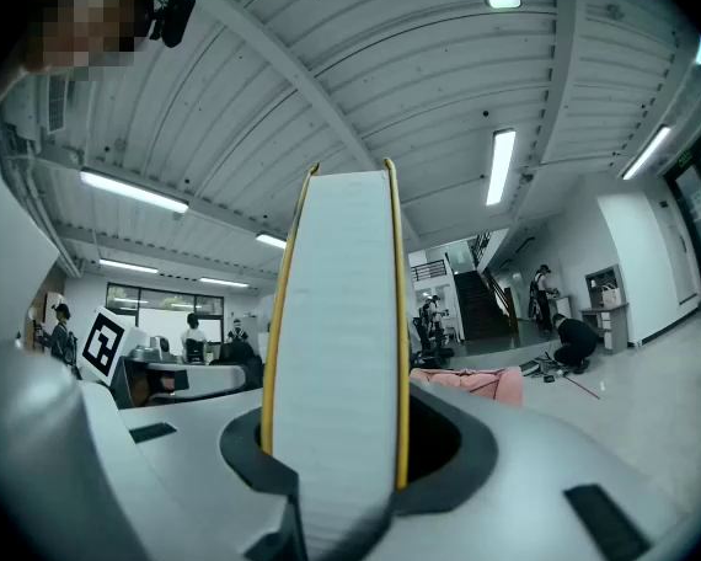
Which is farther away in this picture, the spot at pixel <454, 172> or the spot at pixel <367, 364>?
The spot at pixel <454, 172>.
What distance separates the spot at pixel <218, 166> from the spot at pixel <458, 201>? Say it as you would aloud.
Three hundred twenty-five centimetres.
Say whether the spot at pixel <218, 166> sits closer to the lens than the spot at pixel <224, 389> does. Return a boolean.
False
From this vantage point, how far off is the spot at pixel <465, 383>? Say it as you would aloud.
Seventy-eight centimetres.
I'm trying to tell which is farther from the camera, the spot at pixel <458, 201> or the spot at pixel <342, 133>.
The spot at pixel <458, 201>.
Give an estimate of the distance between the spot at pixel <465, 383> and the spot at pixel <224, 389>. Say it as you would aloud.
One hundred four centimetres.
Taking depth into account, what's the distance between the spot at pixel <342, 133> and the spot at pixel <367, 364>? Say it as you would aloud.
One hundred seventy-seven centimetres.
